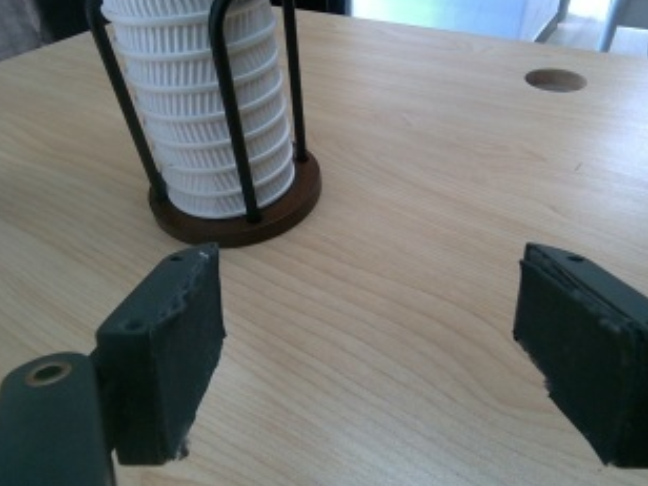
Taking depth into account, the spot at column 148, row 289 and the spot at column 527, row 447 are 15.1 centimeters apart.
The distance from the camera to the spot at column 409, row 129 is 34.3 centimeters.
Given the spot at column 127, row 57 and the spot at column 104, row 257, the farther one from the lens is the spot at column 104, row 257.
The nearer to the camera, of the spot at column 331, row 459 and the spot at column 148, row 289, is the spot at column 148, row 289.
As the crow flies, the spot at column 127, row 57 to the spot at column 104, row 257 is 11.3 centimeters.
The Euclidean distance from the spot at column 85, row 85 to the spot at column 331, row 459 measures 43.8 centimeters.
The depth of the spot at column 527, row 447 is 16.5 centimeters.
